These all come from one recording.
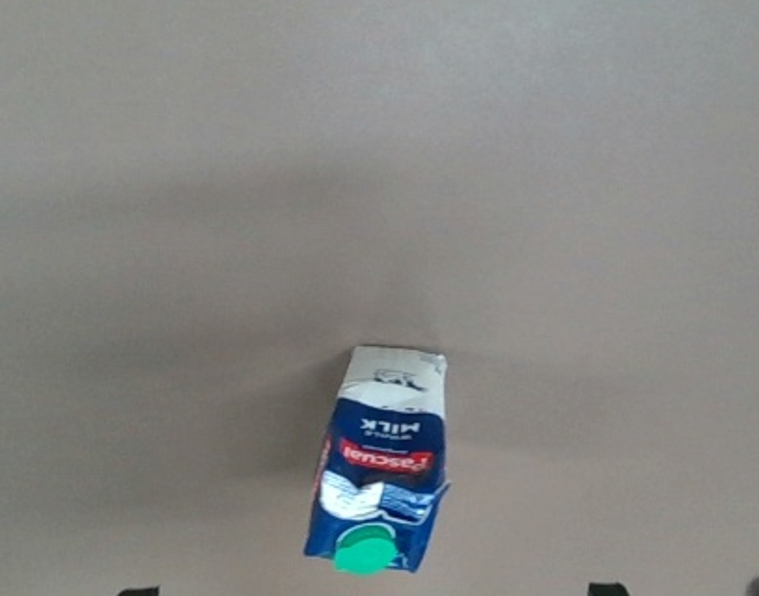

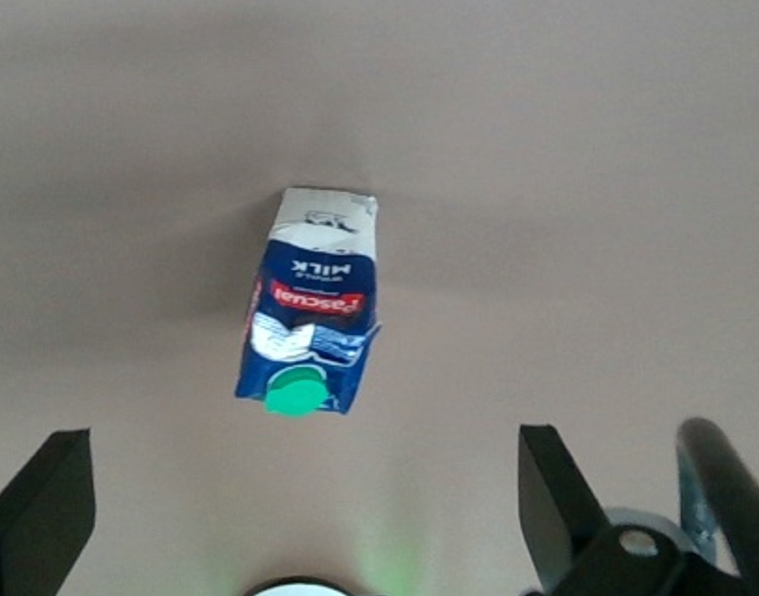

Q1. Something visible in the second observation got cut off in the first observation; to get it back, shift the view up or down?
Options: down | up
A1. down

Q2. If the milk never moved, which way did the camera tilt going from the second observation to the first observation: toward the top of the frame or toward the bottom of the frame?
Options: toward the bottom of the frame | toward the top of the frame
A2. toward the top of the frame

